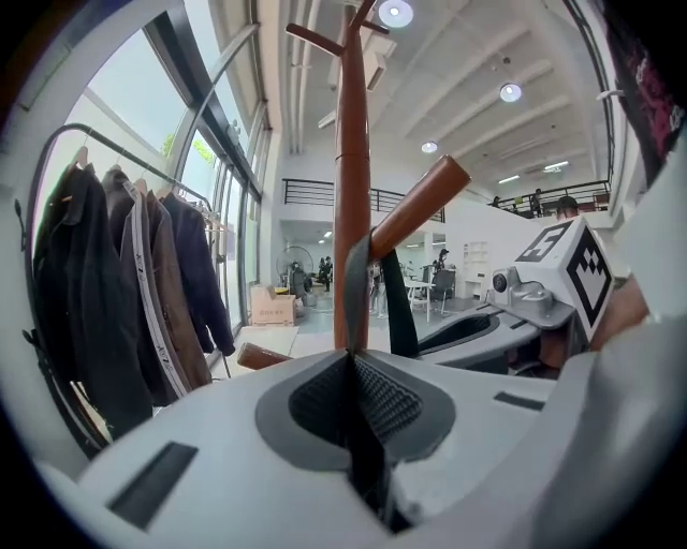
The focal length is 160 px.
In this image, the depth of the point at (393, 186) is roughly 4.9 metres.
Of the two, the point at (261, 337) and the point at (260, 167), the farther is the point at (260, 167).
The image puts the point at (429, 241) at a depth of 5.5 metres.
